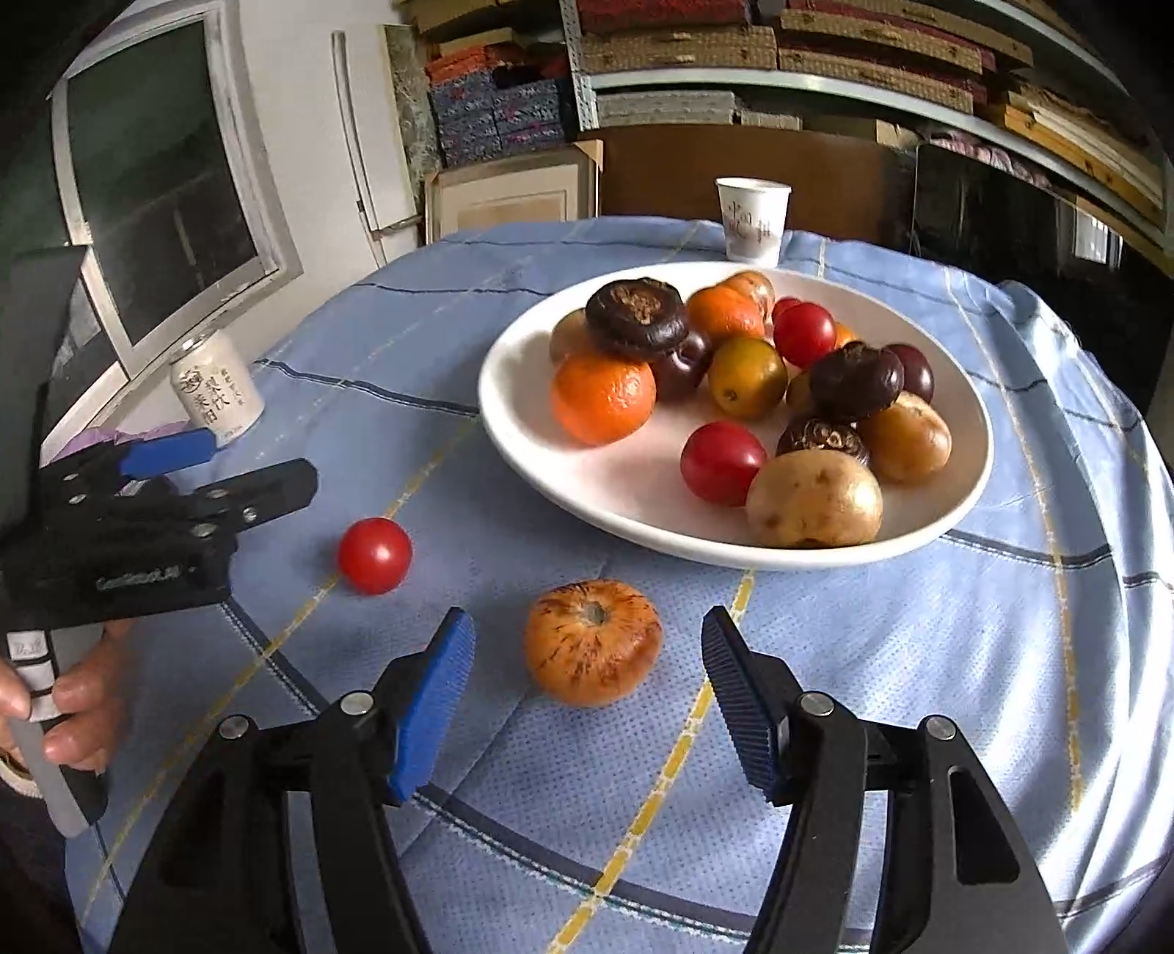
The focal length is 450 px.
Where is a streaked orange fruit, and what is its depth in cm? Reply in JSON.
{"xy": [593, 643], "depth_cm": 11.8}
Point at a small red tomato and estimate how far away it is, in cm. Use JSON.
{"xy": [375, 555], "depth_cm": 15.5}
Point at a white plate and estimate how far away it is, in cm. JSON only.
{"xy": [529, 456], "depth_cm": 16.6}
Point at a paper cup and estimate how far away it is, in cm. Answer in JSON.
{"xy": [753, 219], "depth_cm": 33.8}
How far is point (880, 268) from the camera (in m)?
0.367
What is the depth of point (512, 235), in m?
0.539
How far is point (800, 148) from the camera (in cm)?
79.6
